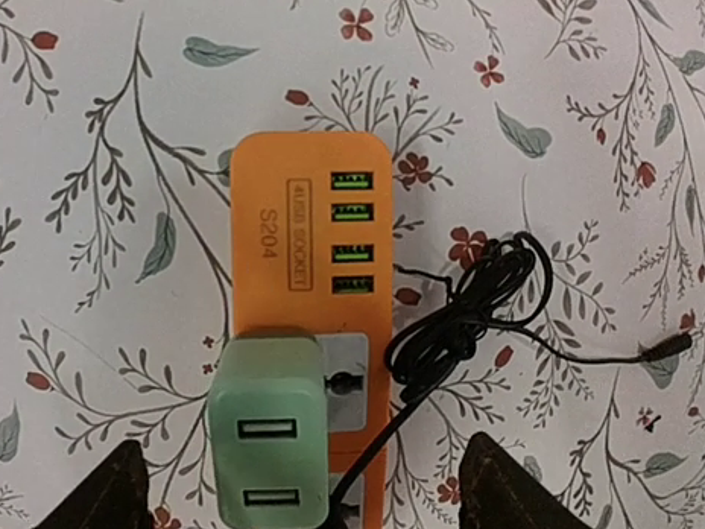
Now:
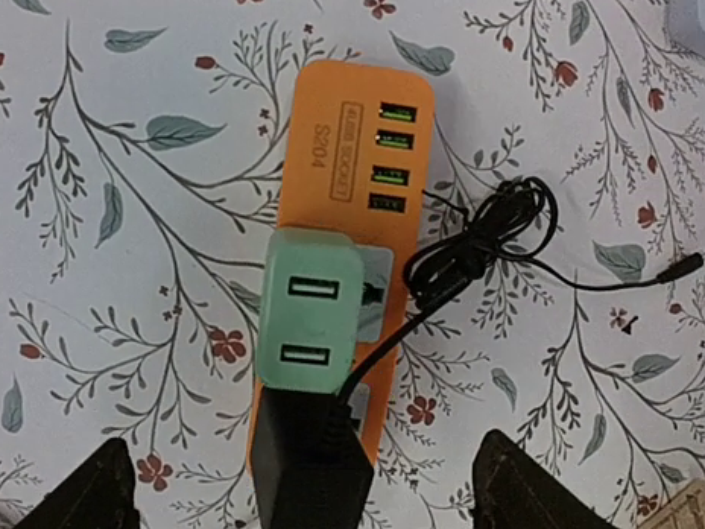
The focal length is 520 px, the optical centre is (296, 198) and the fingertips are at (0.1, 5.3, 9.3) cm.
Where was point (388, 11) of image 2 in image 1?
[496, 80]
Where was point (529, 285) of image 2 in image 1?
[575, 379]
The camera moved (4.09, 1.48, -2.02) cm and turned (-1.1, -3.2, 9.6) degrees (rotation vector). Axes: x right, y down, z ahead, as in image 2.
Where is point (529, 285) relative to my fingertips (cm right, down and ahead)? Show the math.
Match in image 1: (575, 379)
Lens distortion: too large to triangulate
Depth ≈ 20.6 cm
Right of the camera ≈ 10.0 cm
Down from the camera ≈ 3.7 cm
Offset = (right, down, depth) - fingertips = (10.0, 3.7, 20.6) - (0.1, 5.3, 9.3) = (9.9, -1.6, 11.3) cm
Is that point where the fingertips would close? no
